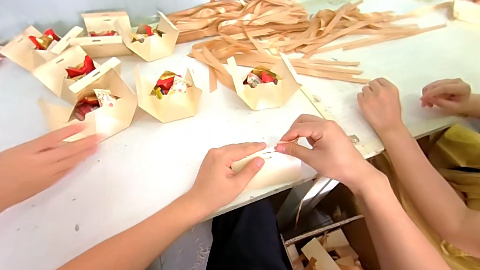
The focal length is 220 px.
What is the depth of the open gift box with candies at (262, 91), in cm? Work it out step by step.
Endpoints: (234, 84), (301, 84)
True span ≈ 16.7 cm
Span in pixels = 301 - 234 = 67 px
Distance from the camera = focal length * true span / span in pixels = 220 * 16.7 / 67 = 54.8 cm
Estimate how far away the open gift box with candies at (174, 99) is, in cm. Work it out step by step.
Endpoints: (136, 94), (201, 94)
True span ≈ 15.2 cm
Span in pixels = 201 - 136 = 65 px
Distance from the camera = focal length * true span / span in pixels = 220 * 15.2 / 65 = 51.4 cm
